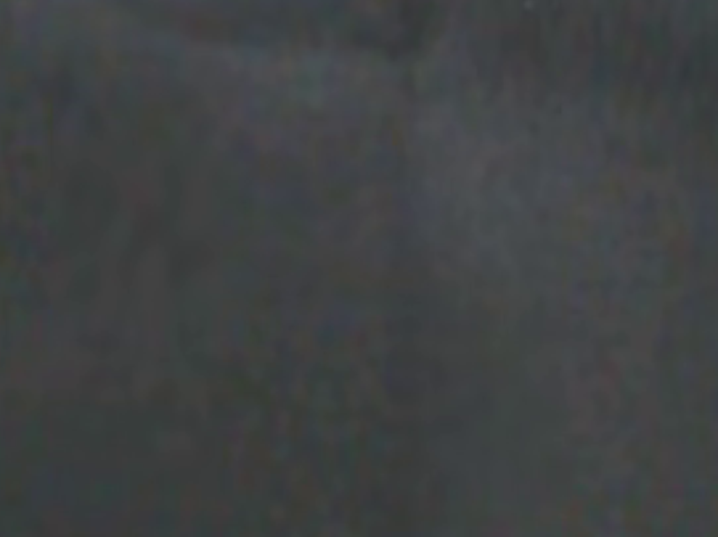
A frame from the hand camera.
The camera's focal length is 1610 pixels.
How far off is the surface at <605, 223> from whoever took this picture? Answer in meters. 0.205
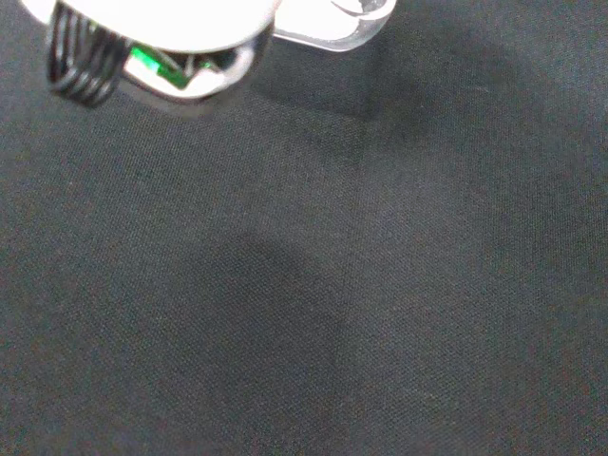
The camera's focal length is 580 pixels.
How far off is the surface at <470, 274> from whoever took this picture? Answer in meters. 0.154
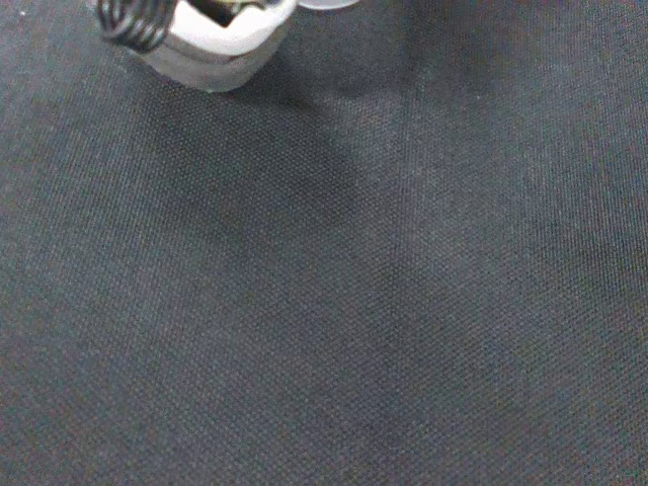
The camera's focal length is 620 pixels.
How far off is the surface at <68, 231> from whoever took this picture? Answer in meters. 0.109
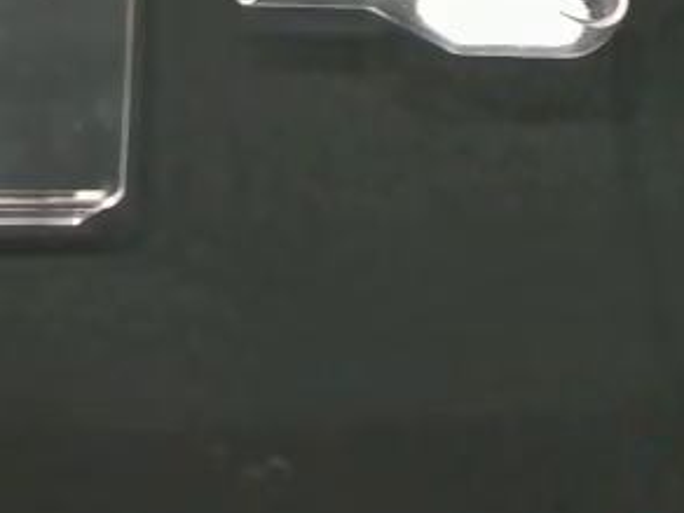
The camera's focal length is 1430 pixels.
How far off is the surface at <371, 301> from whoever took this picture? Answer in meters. 0.358
